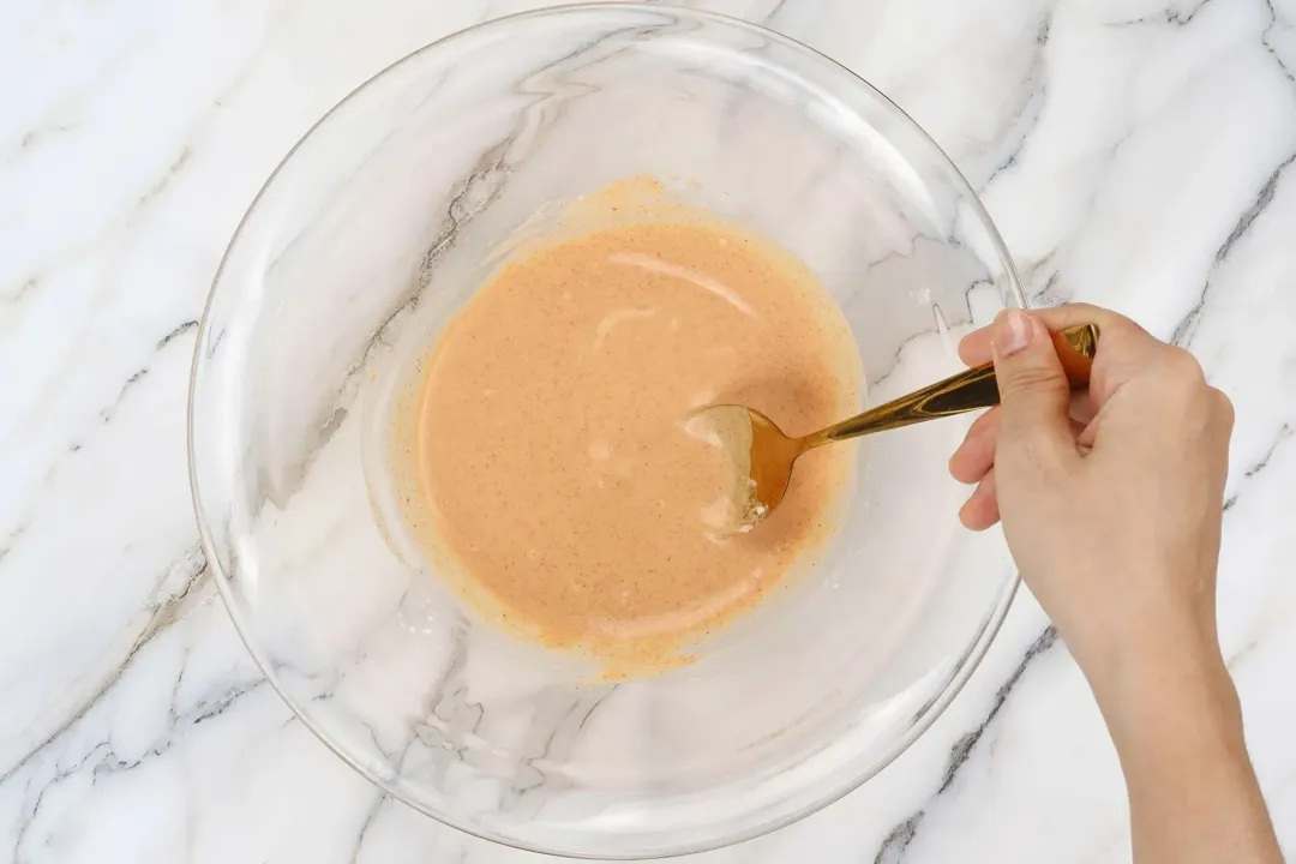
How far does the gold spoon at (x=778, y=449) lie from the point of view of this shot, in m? Its depth is about 0.487 meters.
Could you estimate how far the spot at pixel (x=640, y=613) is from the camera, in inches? Depth: 19.8 inches.
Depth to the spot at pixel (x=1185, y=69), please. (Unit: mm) Estimated at 506 millimeters.
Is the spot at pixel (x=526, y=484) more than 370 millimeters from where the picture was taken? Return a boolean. true
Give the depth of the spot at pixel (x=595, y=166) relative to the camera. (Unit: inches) The spot at pixel (x=595, y=166) sits about 19.6 inches away.
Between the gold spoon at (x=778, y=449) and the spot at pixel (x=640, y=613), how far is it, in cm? About 8.0 centimeters apart.
